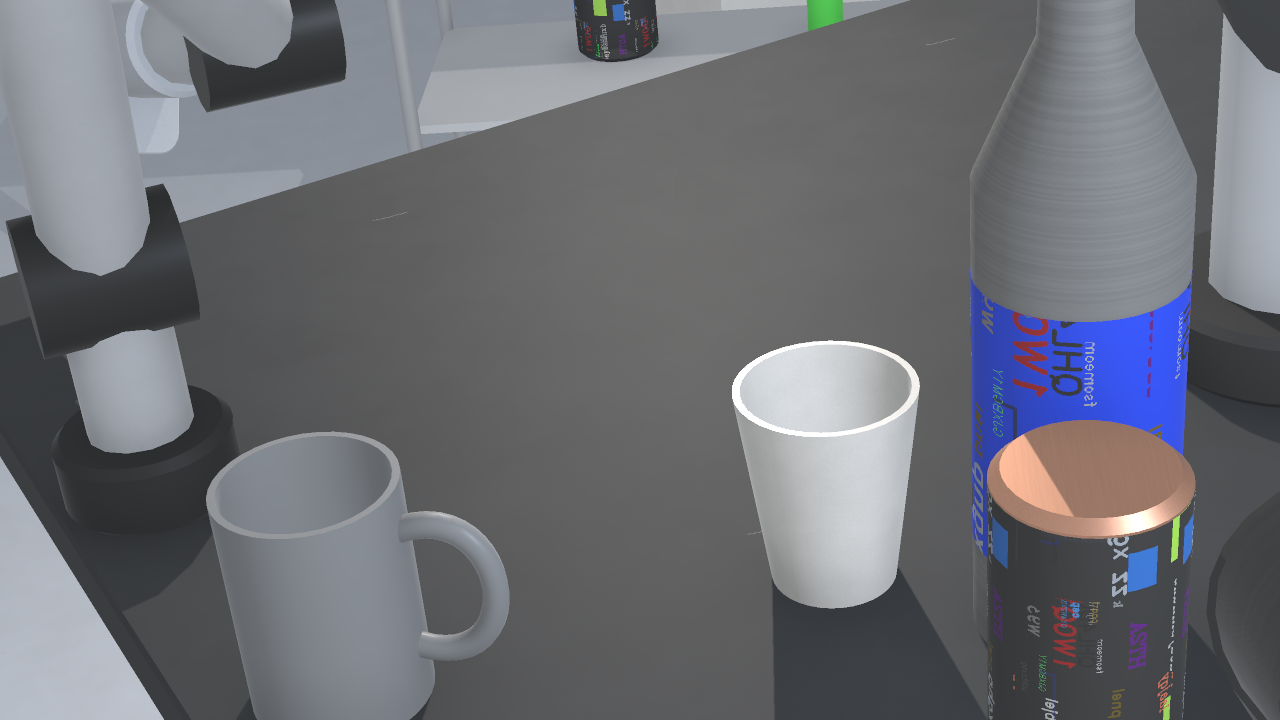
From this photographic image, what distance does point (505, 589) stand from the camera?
754mm

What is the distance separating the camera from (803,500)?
2.567ft

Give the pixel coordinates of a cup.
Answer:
(829,476)

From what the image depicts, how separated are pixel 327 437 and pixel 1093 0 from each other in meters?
0.322

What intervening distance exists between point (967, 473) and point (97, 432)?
37.7 cm

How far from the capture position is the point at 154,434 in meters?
0.894

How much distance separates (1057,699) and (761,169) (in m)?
0.551

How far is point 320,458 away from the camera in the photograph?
2.568 ft

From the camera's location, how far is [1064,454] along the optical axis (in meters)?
0.673

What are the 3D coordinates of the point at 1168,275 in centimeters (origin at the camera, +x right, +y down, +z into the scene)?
(17.7, -2.8, 69.1)

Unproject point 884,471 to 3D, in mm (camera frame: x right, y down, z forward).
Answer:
(92, 42, 779)

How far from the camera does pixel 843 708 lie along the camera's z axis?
760 mm

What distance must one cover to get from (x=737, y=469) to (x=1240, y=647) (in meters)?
0.253

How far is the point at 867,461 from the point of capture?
2.531ft

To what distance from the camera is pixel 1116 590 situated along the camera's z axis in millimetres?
649

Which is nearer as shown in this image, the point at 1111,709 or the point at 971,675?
the point at 1111,709

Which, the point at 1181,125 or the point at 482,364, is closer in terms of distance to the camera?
the point at 482,364

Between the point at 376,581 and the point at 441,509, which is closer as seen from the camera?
the point at 376,581
